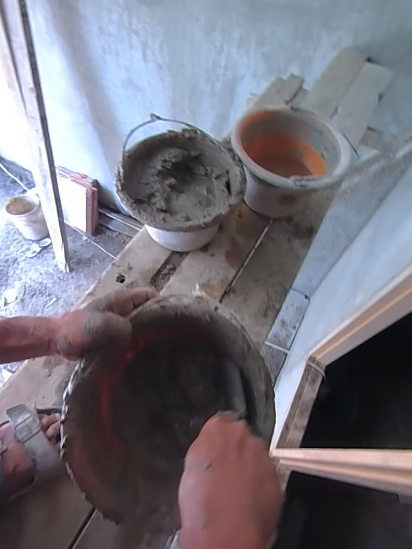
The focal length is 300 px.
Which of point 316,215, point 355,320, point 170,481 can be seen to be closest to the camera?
point 170,481

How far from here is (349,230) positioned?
2145 millimetres

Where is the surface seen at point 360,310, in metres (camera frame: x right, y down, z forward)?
(0.631, 0.146, 1.218)

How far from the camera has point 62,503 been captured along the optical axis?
43.6 centimetres

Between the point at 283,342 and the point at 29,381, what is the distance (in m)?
2.416

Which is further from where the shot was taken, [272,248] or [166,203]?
[272,248]

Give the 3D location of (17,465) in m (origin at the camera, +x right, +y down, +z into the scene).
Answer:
(-0.269, 0.273, 0.426)

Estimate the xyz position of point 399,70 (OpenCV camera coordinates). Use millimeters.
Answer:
(851, -902, 1315)

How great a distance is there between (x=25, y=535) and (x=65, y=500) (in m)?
0.064

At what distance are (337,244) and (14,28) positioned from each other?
8.405ft

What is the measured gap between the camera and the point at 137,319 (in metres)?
0.369

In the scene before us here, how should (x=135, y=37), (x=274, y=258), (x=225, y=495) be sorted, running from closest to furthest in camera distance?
(x=225, y=495)
(x=274, y=258)
(x=135, y=37)

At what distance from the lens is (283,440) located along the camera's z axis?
148.3 centimetres

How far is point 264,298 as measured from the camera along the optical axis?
64.1cm

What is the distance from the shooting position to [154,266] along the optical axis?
66.4 cm

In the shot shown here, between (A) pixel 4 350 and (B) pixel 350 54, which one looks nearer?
(A) pixel 4 350

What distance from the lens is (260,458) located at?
0.254 meters

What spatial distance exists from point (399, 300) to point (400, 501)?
1963 millimetres

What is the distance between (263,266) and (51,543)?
0.587m

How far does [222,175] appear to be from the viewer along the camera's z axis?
643 millimetres

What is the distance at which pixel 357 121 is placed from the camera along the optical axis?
1060 millimetres

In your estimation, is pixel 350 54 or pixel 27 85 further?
pixel 27 85

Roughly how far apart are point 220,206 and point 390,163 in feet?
2.961
